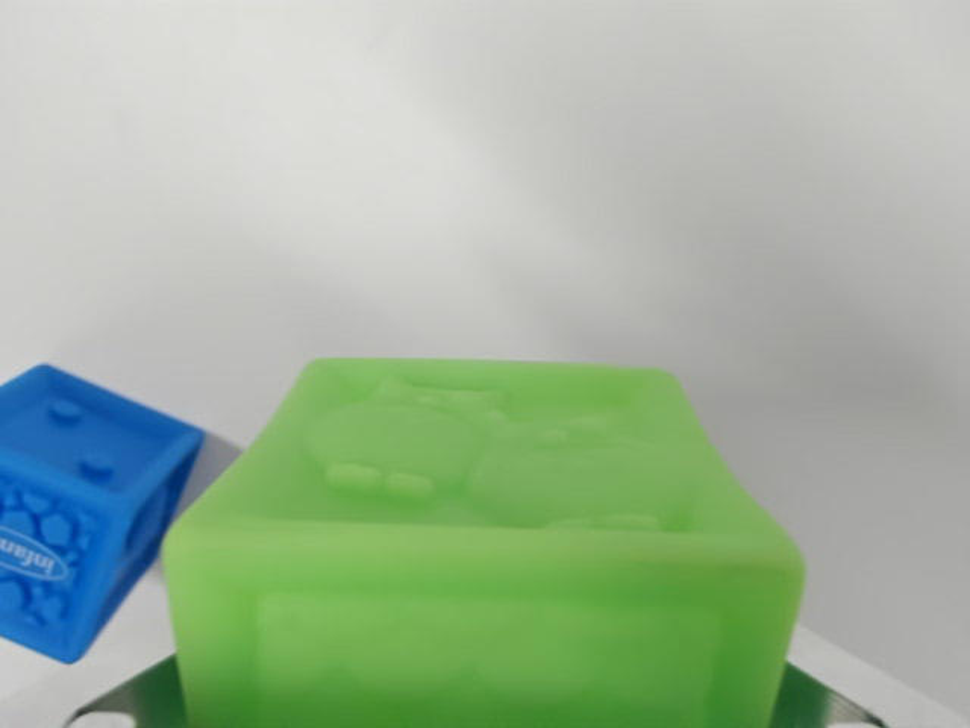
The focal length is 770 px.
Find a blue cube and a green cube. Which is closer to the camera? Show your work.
Blue cube: at (96, 466), depth ≈ 20.6 cm
Green cube: at (647, 613), depth ≈ 7.1 cm
Compare the depths: 7.1 < 20.6
Closer: green cube
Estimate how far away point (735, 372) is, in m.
0.241
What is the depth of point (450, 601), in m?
0.070
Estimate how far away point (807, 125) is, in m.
0.220
